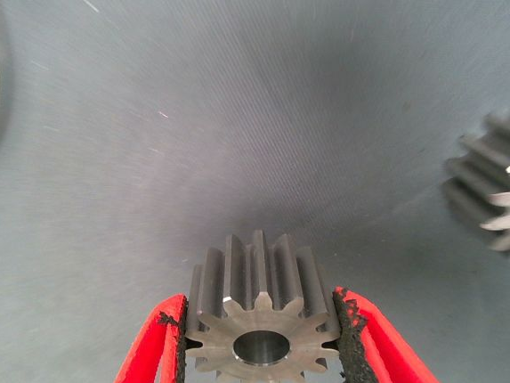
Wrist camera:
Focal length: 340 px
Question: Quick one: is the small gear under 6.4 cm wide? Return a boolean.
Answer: true

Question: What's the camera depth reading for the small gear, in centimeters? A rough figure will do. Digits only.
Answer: 8

